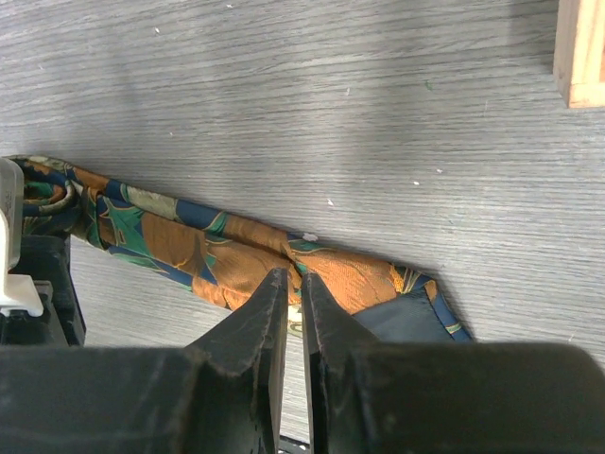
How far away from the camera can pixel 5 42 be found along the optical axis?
0.814 ft

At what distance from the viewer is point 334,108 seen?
186mm

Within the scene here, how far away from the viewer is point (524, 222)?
0.176m

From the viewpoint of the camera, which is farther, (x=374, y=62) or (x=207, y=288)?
(x=207, y=288)

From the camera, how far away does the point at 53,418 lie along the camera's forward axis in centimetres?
3.0

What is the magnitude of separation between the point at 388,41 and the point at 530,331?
15.1cm

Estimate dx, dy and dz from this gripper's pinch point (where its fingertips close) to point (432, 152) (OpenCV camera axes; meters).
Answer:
(0.060, -0.052, 0.029)

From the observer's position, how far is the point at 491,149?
0.168 meters

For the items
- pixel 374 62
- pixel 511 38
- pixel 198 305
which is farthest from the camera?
pixel 198 305

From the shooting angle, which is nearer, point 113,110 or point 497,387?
point 497,387

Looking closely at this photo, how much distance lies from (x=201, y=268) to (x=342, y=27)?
0.495 feet

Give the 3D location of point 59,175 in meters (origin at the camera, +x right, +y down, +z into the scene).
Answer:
(-0.159, -0.034, 0.265)

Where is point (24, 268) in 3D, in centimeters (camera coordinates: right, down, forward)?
(-12.4, 1.8, 17.9)

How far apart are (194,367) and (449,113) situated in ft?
0.523

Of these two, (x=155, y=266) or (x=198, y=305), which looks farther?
(x=198, y=305)

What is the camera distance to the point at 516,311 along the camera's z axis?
19.7 cm

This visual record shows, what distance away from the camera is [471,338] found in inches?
8.32

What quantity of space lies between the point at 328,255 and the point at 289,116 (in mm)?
74

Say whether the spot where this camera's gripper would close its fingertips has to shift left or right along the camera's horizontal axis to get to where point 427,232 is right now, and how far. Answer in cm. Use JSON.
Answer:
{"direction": "right", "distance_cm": 6.3}

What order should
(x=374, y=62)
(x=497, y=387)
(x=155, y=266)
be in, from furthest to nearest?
(x=155, y=266) → (x=374, y=62) → (x=497, y=387)

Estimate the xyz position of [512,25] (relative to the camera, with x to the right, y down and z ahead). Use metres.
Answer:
(0.075, -0.072, 0.146)

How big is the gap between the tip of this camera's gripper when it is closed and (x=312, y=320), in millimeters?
52

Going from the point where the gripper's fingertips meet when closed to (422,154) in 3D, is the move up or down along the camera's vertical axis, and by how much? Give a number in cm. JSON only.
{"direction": "up", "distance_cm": 5.2}

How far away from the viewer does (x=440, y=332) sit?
20.6 centimetres

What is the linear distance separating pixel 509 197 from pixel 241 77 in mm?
133

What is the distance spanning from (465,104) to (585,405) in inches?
6.03

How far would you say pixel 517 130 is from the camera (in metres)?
0.160
